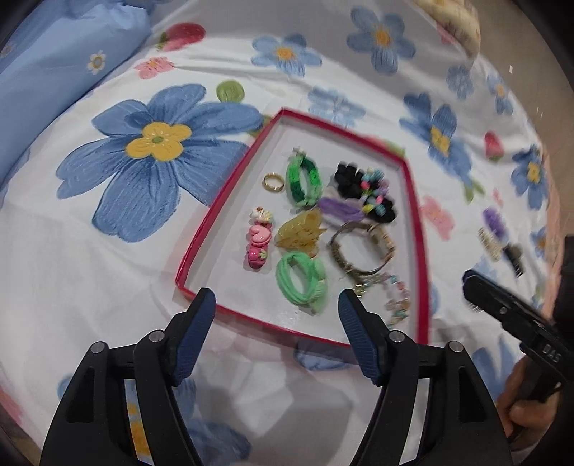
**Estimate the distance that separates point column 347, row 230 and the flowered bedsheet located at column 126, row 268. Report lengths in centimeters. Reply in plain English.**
Straight-line distance, point column 347, row 230 to the flowered bedsheet located at column 126, row 268: 21.4cm.

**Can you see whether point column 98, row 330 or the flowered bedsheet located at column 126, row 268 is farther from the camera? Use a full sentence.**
Between point column 98, row 330 and the flowered bedsheet located at column 126, row 268, the object deeper in the scene is the flowered bedsheet located at column 126, row 268.

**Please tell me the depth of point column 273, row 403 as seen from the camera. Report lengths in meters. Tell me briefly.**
Point column 273, row 403 sits 0.125m from the camera.

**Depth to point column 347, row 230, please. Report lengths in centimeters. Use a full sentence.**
The camera sees point column 347, row 230 at a depth of 22.6cm.

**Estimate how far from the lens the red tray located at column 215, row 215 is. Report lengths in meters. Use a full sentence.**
The red tray located at column 215, row 215 is at a depth of 0.185m.

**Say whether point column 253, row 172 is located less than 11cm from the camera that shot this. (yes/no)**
No.

